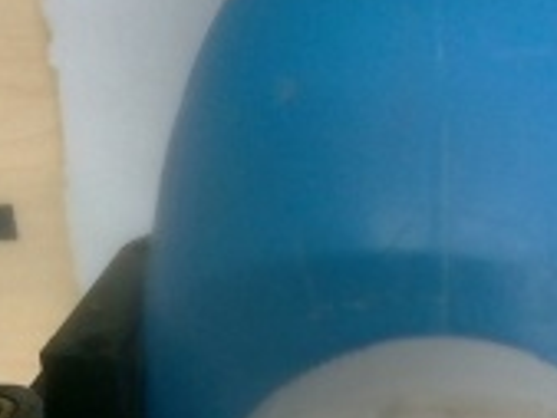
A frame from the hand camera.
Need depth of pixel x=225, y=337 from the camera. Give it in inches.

2.8 inches

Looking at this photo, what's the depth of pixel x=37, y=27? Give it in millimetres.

400 millimetres

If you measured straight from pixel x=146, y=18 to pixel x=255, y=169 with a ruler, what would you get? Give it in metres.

0.332 metres

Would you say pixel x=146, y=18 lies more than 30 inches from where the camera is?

no

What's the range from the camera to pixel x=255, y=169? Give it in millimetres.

72 millimetres

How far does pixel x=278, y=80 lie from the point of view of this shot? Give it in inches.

2.9 inches

